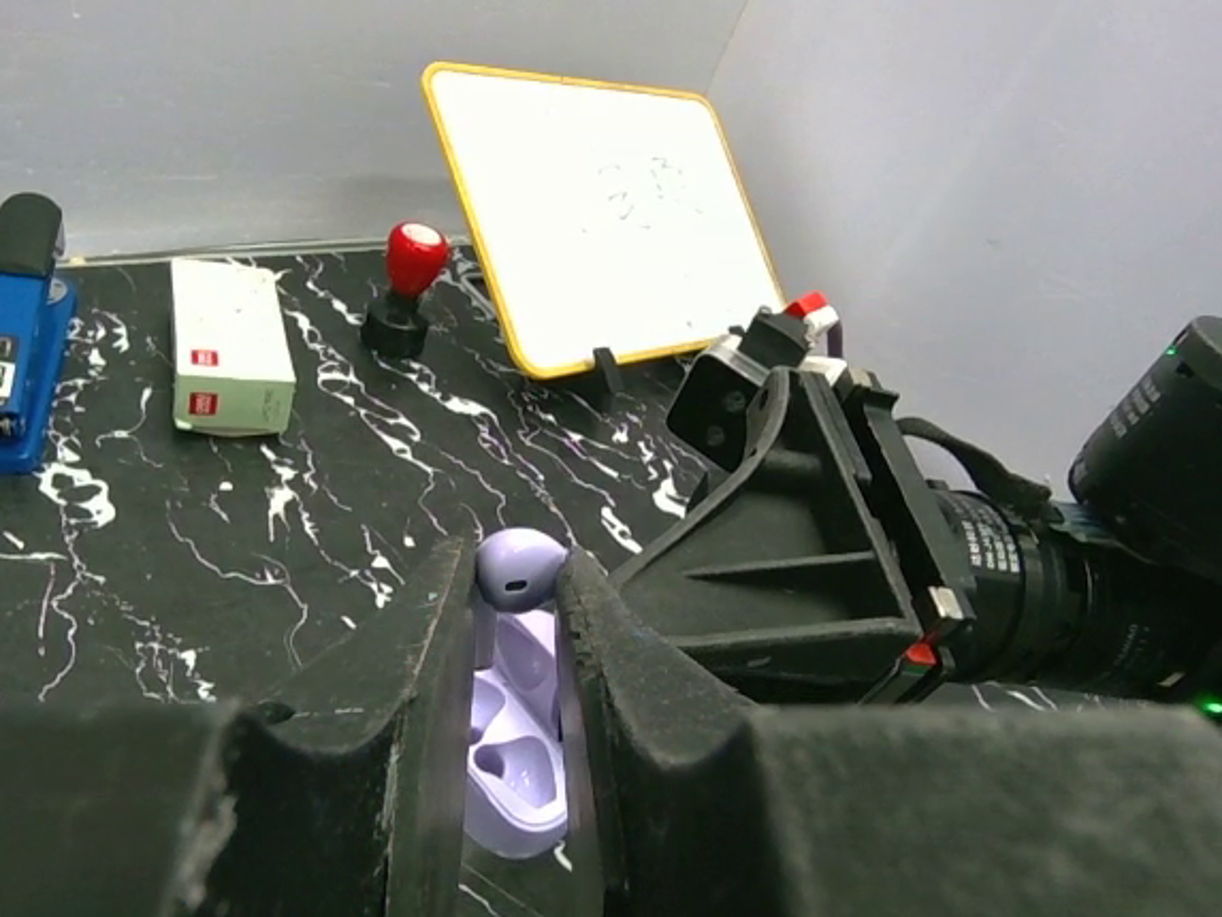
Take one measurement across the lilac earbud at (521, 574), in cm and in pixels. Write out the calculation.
True size ~ 1.4 cm
Endpoints: (521, 527), (521, 610)
Apparent size = 610 - 527 = 83 px
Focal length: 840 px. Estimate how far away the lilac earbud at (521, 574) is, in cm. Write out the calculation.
Depth = focal length * true size / apparent size = 840 * 1.4 / 83 = 14.2 cm
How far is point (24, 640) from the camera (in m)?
0.309
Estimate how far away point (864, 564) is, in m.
0.205
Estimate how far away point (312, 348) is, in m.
0.499
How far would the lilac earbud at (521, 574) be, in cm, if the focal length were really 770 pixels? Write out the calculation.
Depth = focal length * true size / apparent size = 770 * 1.4 / 83 = 13.0 cm
